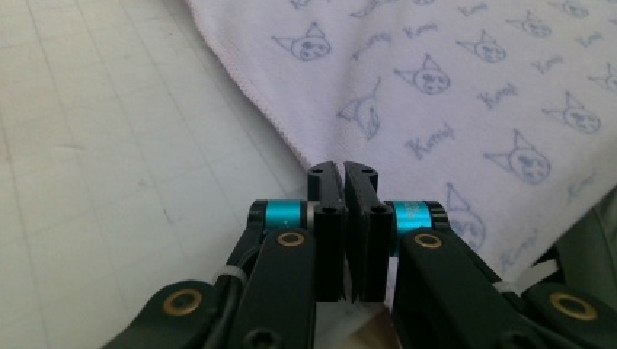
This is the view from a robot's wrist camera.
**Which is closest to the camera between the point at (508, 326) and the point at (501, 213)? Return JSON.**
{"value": "point at (508, 326)"}

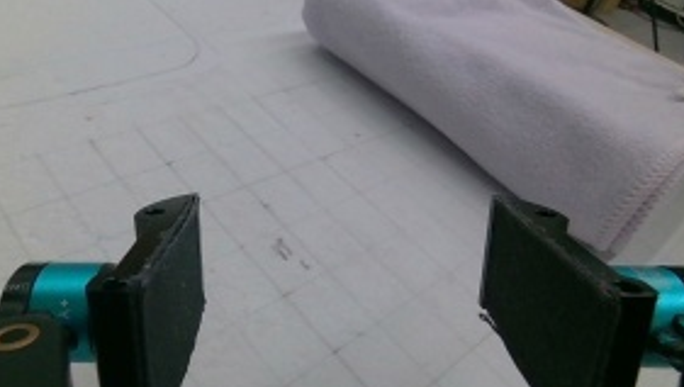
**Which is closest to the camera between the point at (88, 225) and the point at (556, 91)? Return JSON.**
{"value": "point at (88, 225)"}

